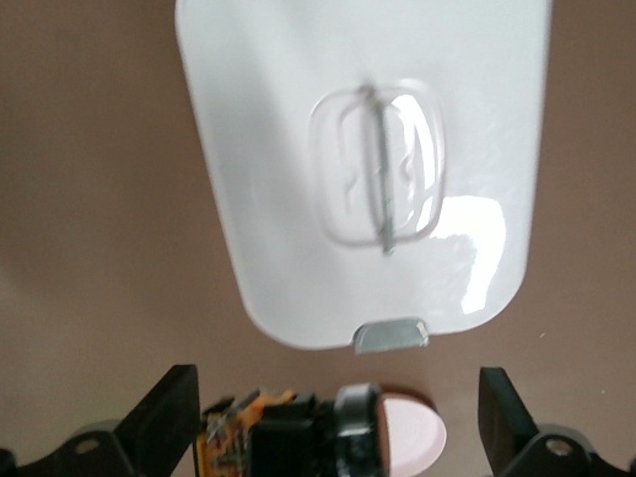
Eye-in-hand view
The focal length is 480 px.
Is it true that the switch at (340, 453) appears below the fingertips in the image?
Yes.

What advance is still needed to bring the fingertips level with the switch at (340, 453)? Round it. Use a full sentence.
The approach-axis offset between the TCP and the switch at (340, 453) is 1 in.

